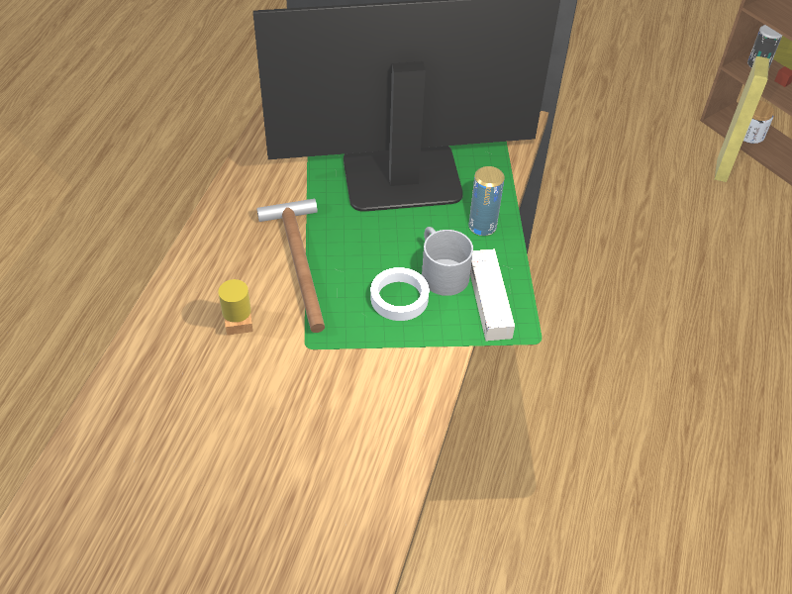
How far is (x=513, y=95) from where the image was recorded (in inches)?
69.32

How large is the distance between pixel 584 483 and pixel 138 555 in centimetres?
114.7

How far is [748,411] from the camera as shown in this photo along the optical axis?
2.330m

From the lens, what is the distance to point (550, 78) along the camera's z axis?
1.995 metres

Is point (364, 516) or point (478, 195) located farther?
point (478, 195)

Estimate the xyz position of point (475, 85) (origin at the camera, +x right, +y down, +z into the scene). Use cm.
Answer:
(14.4, -38.2, 173.0)

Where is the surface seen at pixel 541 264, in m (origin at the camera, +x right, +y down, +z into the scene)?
(0.397, -0.088, 2.616)

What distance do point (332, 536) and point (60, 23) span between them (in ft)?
8.166

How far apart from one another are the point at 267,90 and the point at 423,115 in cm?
29.1

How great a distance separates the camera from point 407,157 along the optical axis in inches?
71.11

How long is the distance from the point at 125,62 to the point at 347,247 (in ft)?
5.645

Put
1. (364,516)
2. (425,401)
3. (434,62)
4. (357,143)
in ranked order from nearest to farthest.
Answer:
(364,516) < (425,401) < (434,62) < (357,143)

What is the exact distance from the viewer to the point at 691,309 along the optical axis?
8.300 feet

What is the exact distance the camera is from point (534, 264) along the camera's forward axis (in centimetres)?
261.5

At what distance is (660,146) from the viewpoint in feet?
9.647

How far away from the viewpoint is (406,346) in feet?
5.327

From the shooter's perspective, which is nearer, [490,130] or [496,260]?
[496,260]
